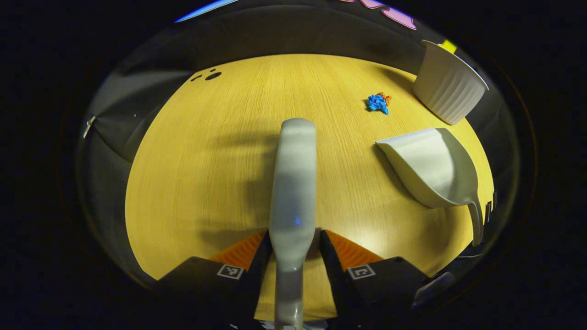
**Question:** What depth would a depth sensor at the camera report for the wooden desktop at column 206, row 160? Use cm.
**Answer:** 18.8 centimetres

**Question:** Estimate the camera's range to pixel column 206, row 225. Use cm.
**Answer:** 14.9 centimetres

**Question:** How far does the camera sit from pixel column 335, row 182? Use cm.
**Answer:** 17.0 centimetres

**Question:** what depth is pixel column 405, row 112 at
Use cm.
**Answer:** 22.1 centimetres

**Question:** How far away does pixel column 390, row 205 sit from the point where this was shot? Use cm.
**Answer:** 15.3 centimetres

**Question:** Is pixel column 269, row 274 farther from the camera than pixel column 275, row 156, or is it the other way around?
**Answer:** pixel column 275, row 156

